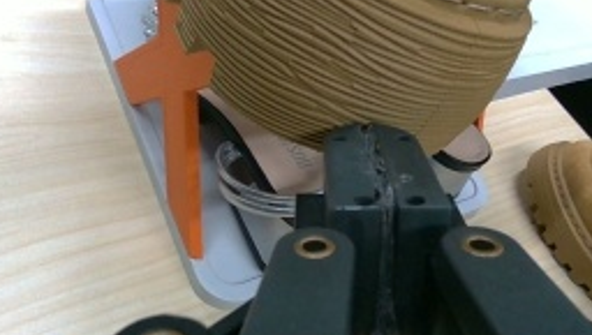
Work out which of the point at [394, 5] and the point at [144, 188] is closer to the camera.
=> The point at [394, 5]
Depth estimate for the point at [137, 15], please. Answer in cm.
=> About 36cm
Compute the depth of the point at [72, 88] in camera coordinates. Answer in cm.
=> About 32cm
Next: the point at [243, 137] or the point at [507, 17], which is closer to the camera?
=> The point at [507, 17]
How far back from the lens is the point at [239, 128] (cm)?
=> About 28cm
how far the point at [72, 88] from the point at [243, 137]
Answer in cm.
=> About 13cm
